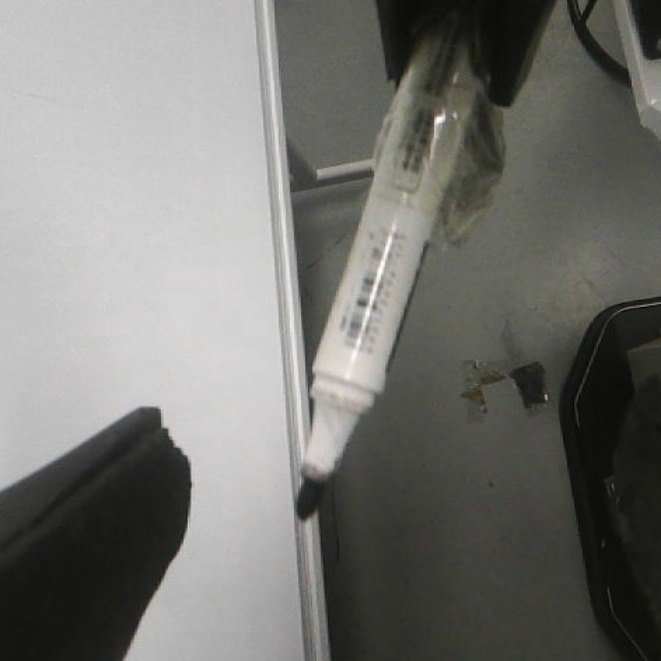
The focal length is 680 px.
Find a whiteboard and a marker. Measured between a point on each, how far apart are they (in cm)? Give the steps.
Whiteboard: at (125, 258), depth ≈ 37.7 cm
Marker: at (433, 105), depth ≈ 14.3 cm
Difference across the image ≈ 15.8 cm
Depth difference = 37.7 - 14.3 = 23.4 cm
Straight-line distance = sqrt(difference across the image^2 + depth difference^2) = sqrt(15.8^2 + 23.4^2) = 28.2 cm
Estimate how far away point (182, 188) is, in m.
0.419
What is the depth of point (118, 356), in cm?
35.9
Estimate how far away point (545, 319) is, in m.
1.109
